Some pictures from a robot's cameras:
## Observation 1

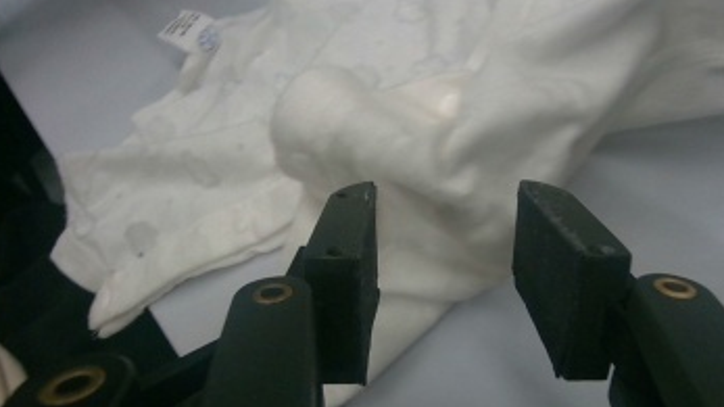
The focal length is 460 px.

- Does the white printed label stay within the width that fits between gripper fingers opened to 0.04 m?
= Yes
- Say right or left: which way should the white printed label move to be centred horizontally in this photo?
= right
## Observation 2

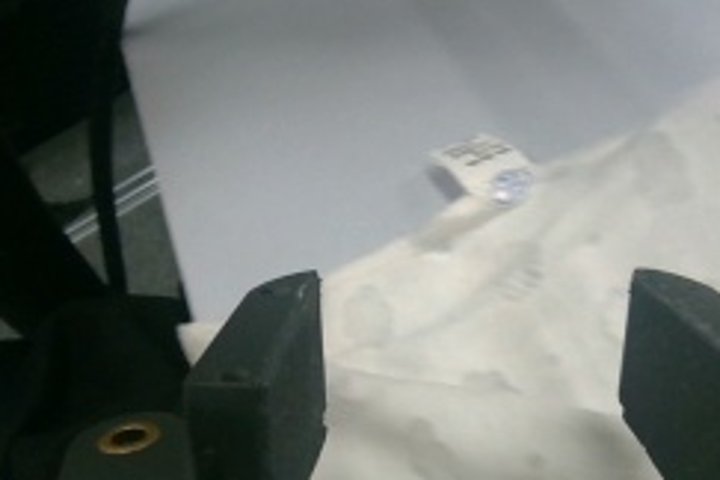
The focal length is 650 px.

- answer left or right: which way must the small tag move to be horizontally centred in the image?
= left
